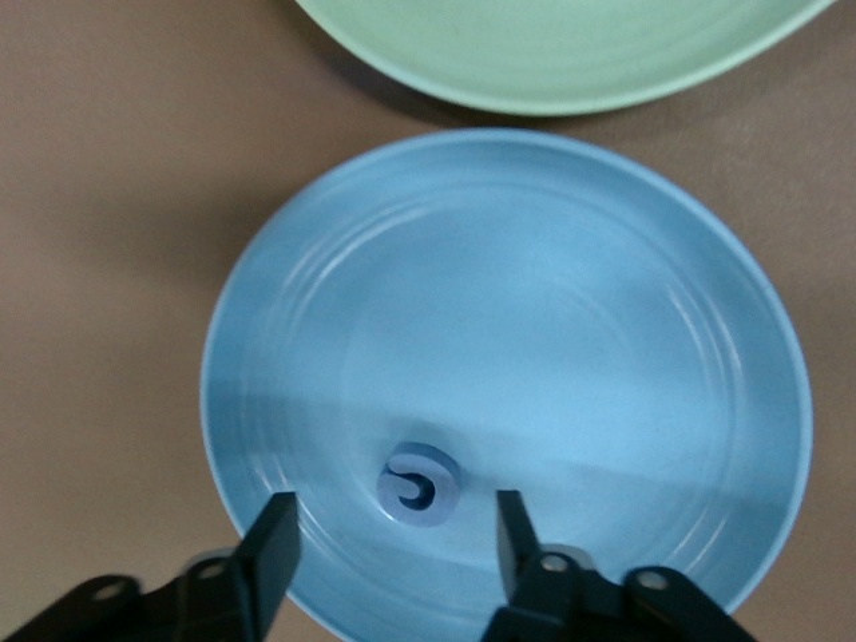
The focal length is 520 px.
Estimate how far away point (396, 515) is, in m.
0.203
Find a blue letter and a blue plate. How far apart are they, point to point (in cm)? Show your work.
Blue letter: pixel (417, 483), depth ≈ 19.8 cm
Blue plate: pixel (644, 335), depth ≈ 17.9 cm
Offset in the image plane ≈ 9.7 cm
Depth offset = 19.8 − 17.9 = 1.9 cm
Total distance = √(offset in the image plane² + depth offset²) = √(9.7² + 1.9²) = 9.9 cm
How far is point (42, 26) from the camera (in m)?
0.193
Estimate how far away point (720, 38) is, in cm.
14.3
